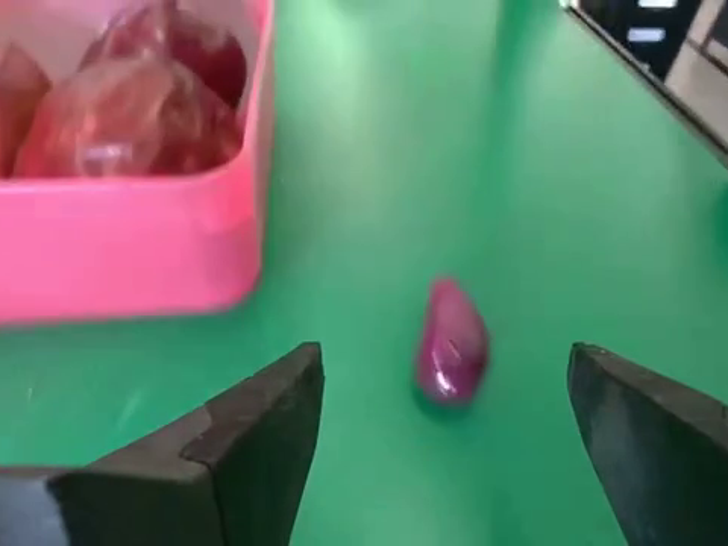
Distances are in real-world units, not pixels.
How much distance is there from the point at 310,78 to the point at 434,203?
164 millimetres

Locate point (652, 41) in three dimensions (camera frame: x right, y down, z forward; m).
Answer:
(0.371, -0.298, 0.601)

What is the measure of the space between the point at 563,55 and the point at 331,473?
382 mm

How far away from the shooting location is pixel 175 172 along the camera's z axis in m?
0.181

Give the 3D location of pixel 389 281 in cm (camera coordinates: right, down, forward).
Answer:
(1.1, 0.4, 21.3)

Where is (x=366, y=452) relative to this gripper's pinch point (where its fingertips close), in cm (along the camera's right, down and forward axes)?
(-1.8, 3.8, 5.2)

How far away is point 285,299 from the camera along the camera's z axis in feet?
0.677

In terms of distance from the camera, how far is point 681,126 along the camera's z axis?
0.308 metres

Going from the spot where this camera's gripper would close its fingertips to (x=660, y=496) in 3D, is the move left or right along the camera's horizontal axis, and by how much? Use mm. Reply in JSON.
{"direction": "right", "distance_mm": 27}

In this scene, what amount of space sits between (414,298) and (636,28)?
1.932 ft

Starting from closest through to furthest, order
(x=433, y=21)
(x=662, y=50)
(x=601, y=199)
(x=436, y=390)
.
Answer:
(x=436, y=390)
(x=601, y=199)
(x=433, y=21)
(x=662, y=50)

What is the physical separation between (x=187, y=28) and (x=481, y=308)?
0.203 metres

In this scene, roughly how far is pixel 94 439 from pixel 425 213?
16.6 cm

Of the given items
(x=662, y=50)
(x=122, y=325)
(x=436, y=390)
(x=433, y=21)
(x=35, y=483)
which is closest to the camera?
(x=35, y=483)

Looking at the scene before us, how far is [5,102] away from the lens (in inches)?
7.90

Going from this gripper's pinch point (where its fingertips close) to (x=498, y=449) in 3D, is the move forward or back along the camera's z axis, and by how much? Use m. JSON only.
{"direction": "forward", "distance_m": 0.051}

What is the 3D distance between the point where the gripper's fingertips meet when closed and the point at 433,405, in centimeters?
6.8

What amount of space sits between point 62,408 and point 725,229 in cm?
30.2

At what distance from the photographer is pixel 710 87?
2115 mm

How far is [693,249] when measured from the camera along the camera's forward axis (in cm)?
22.7

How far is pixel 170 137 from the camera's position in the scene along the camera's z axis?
7.05 inches

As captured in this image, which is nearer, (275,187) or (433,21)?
(275,187)

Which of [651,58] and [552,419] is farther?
[651,58]

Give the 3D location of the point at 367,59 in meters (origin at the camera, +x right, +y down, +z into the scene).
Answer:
(0.004, -0.164, 0.380)

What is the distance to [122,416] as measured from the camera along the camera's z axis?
0.170 metres

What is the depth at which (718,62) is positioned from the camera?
2.303 meters

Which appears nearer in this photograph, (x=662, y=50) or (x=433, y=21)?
(x=433, y=21)
